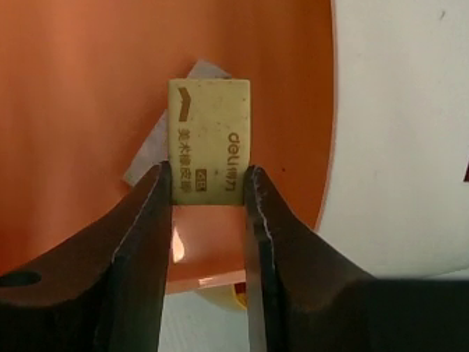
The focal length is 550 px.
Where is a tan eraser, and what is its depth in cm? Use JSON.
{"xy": [212, 130], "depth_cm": 14.2}
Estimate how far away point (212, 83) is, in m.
0.140
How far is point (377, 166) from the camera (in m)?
0.158
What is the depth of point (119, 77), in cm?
20.1
